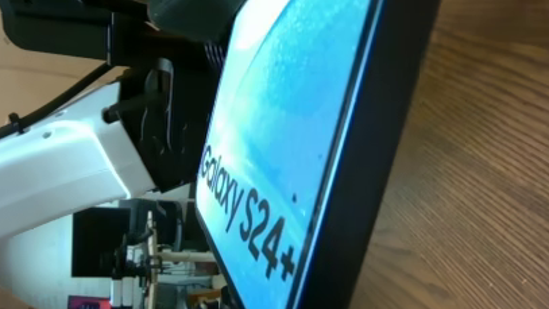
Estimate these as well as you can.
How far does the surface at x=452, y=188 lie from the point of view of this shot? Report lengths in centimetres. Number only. 30.4
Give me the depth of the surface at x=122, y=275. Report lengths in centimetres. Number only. 313.3
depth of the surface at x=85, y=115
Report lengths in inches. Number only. 9.1
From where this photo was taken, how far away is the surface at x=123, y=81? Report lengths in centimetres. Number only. 23.9
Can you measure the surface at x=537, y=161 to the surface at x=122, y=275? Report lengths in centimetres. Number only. 327.8
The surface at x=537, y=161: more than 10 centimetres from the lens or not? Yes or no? Yes
